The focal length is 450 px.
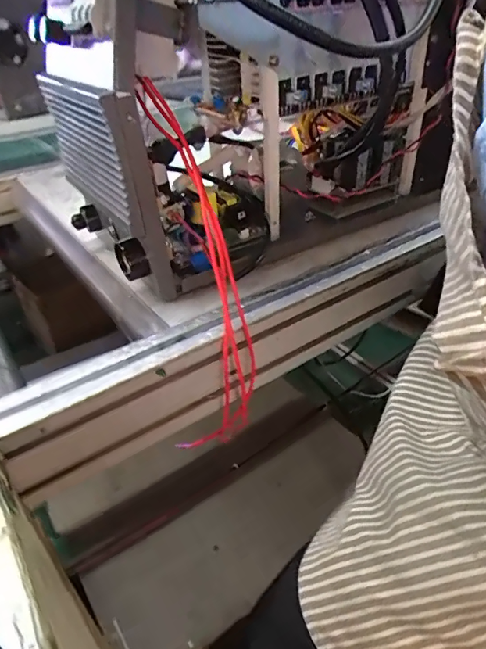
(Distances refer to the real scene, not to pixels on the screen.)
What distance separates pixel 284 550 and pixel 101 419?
653 millimetres

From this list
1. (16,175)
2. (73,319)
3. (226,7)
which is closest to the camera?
(226,7)

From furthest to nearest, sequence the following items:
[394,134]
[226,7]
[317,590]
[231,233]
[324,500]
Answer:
[324,500] > [394,134] > [231,233] > [317,590] > [226,7]

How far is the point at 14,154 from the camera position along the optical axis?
102.3 cm

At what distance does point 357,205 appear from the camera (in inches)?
22.50

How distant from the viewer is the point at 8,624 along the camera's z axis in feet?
0.609

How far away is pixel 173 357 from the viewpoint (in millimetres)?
353

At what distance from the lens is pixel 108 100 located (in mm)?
314

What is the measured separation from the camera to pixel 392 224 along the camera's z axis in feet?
1.760

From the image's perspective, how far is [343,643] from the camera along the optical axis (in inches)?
15.16

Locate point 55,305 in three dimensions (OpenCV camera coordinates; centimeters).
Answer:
(-62.1, -6.3, 148.0)

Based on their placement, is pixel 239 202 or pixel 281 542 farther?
pixel 281 542

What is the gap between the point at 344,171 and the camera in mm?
555

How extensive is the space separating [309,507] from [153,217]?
28.58 inches

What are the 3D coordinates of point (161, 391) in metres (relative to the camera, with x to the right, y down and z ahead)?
(-0.066, 0.054, 0.360)

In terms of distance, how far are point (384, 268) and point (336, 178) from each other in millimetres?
164

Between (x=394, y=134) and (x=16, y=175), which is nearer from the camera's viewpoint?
(x=394, y=134)

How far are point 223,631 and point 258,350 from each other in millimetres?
609

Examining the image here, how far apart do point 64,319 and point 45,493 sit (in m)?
1.273

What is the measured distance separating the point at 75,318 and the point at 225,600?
1045 mm

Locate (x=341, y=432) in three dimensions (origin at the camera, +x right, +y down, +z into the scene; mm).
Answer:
(209, 231, 955)

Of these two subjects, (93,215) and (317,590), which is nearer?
(317,590)

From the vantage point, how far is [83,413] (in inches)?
12.76
